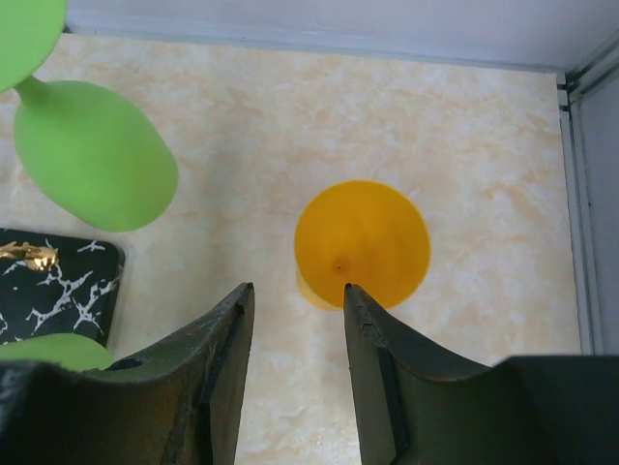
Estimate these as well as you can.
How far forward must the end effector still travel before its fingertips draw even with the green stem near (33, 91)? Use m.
About 0.081 m.
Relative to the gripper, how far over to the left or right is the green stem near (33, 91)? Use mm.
Left 123 mm.
